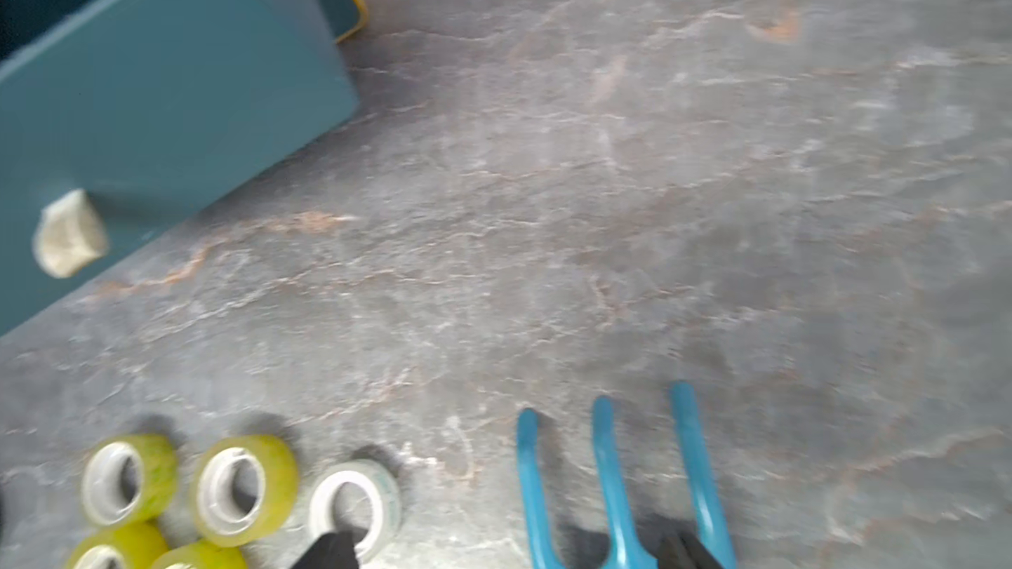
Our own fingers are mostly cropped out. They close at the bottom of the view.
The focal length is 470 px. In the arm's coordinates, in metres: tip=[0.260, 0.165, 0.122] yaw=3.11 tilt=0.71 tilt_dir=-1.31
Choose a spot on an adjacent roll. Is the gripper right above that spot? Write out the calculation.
Adjacent roll: pixel (107, 567)
Where the gripper would land: (564, 481)
Error right in the picture ≈ -0.230 m
Error up in the picture ≈ -0.048 m
Picture right, in the arm's axes = (cos(yaw), sin(yaw)) = (cos(3.11), sin(3.11)) = (-1.000, 0.032)
Picture up, in the arm's axes = (-sin(yaw), cos(yaw)) = (-0.032, -1.000)
Move = error right × picture right + error up × picture up = -0.230 × (-1.000, 0.032) + (-0.048) × (-0.032, -1.000) = (0.232, 0.041) m
Target = tip + move = (0.260, 0.165) + (0.232, 0.041) = (0.492, 0.206) m
Distance to move = √(0.232² + 0.041²) = 0.236 m
Lined up (within 0.02 m)? 0.236 ≥ 0.02, so no
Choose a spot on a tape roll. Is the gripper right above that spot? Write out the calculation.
Tape roll: pixel (247, 477)
Where the gripper would land: (564, 481)
Error right in the picture ≈ -0.157 m
Error up in the picture ≈ -0.005 m
Picture right, in the arm's axes = (cos(yaw), sin(yaw)) = (cos(3.11), sin(3.11)) = (-1.000, 0.032)
Picture up, in the arm's axes = (-sin(yaw), cos(yaw)) = (-0.032, -1.000)
Move = error right × picture right + error up × picture up = -0.157 × (-1.000, 0.032) + (-0.005) × (-0.032, -1.000) = (0.157, 0.000) m
Target = tip + move = (0.260, 0.165) + (0.157, 0.000) = (0.417, 0.165) m
Distance to move = √(0.157² + 0.000²) = 0.157 m
Lined up (within 0.02 m)? 0.157 ≥ 0.02, so no
